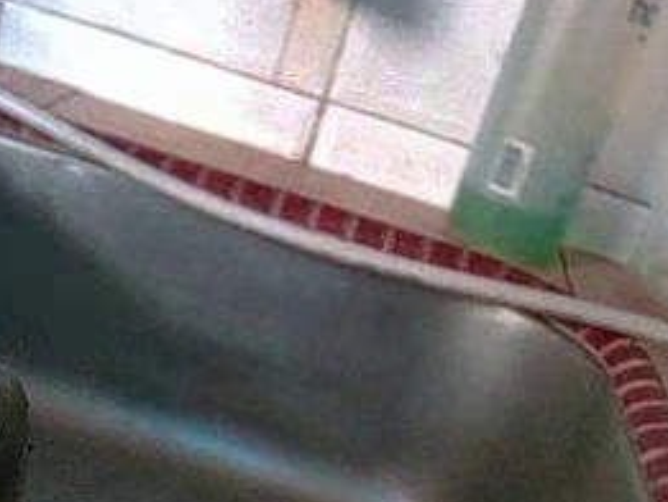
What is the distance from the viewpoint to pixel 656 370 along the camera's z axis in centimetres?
44.0

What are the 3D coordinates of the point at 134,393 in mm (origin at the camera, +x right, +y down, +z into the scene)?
(-103, 73, 528)

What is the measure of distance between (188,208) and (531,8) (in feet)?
0.605

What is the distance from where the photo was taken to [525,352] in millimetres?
477

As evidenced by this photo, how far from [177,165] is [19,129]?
0.079 meters

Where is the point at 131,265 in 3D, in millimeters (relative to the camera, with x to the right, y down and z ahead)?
(-100, 7, 506)

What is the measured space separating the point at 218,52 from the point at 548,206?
19.5 centimetres

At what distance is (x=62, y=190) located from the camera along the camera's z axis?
0.500 metres

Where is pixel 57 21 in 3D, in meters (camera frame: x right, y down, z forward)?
(-0.152, -0.125, 0.570)

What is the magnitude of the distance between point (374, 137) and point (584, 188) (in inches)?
4.50

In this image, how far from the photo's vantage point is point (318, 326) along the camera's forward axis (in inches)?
19.83

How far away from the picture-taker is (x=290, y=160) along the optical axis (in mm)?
578

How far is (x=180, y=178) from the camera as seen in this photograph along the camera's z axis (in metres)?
0.504

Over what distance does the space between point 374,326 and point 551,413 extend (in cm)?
9.3

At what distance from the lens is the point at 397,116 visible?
569 millimetres

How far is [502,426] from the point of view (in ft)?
1.583

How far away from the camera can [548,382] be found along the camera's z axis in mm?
466

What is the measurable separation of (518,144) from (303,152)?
128 mm
